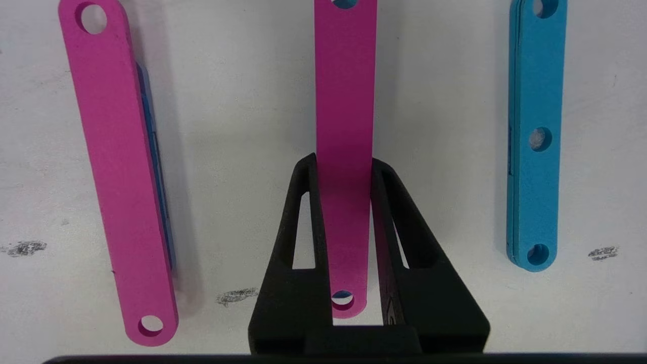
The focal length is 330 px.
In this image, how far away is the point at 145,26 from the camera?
0.120 metres

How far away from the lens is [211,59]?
0.124 m

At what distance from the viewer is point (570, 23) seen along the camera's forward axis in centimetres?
13.3

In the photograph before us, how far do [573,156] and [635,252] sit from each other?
2.40 inches

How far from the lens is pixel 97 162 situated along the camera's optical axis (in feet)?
0.375

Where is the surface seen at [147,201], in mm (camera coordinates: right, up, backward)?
(-63, -8, -119)

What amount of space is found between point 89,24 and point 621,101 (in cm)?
21.8

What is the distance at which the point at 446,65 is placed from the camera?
0.132 metres

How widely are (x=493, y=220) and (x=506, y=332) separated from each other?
0.060 metres

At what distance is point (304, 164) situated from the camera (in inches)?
4.48

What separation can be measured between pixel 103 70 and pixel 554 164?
0.175m

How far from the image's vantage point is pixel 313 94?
0.425ft

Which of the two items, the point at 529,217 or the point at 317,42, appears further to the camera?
the point at 529,217

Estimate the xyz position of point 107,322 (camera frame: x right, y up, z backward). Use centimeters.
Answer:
(-9.2, -6.2, -14.0)

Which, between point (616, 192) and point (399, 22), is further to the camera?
point (616, 192)

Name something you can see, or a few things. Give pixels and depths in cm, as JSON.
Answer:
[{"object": "pink bar", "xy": [344, 116], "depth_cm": 10.6}]

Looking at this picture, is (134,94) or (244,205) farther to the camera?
(244,205)

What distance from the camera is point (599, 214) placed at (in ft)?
0.494
